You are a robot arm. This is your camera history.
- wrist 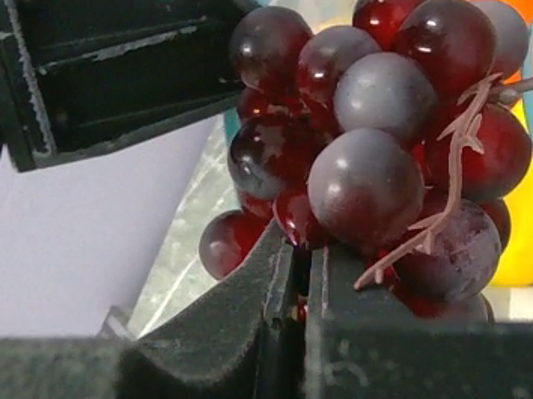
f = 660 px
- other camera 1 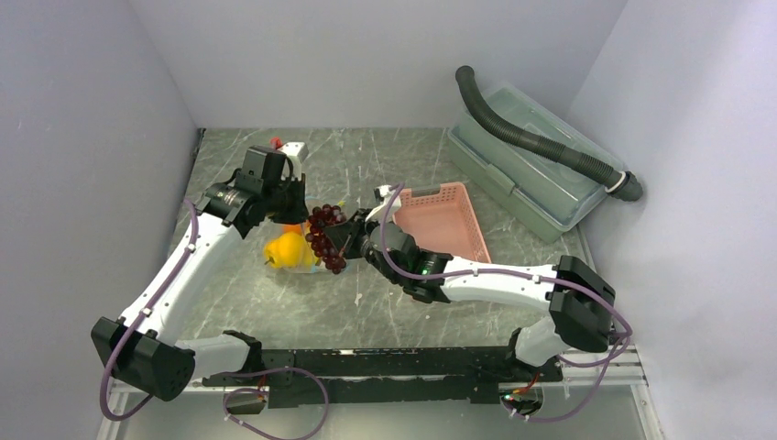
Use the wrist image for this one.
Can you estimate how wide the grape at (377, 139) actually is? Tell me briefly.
It measures about 0.019 m.

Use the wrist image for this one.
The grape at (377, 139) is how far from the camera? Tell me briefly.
About 0.113 m.

